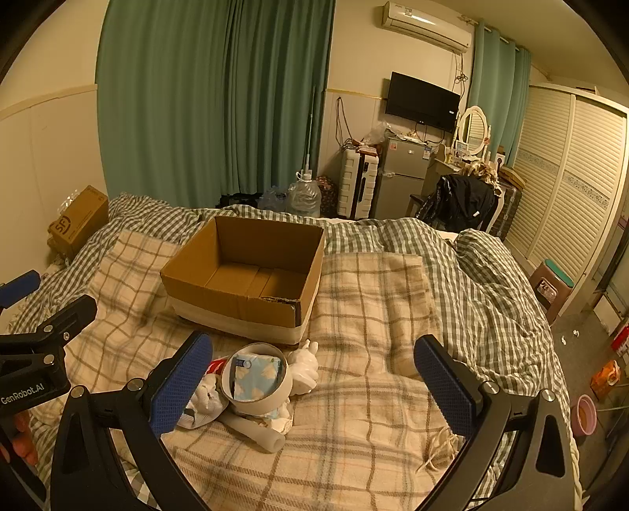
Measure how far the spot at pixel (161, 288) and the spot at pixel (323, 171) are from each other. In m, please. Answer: Somewhere around 2.127 m.
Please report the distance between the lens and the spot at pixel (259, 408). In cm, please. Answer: About 22.1 cm.
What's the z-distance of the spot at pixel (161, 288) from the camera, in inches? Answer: It's 16.5 in away.
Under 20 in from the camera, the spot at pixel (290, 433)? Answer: yes
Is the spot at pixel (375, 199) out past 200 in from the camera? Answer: no
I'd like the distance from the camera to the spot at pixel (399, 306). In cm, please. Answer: 40.4 cm or so.
